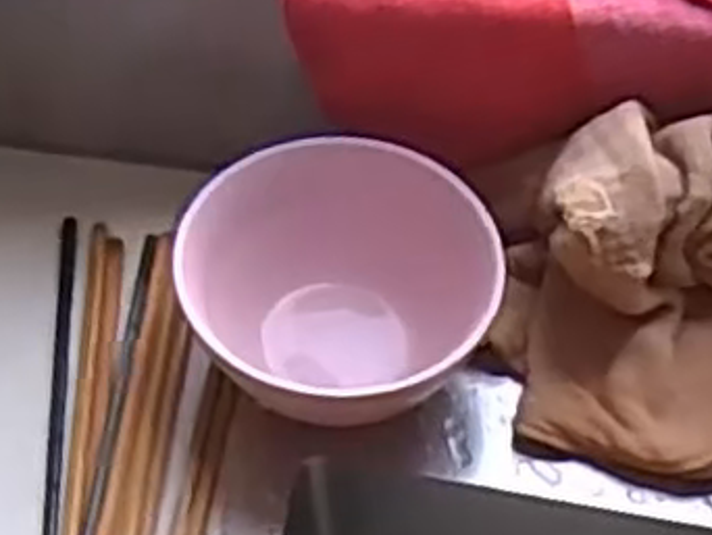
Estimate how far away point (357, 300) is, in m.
0.469
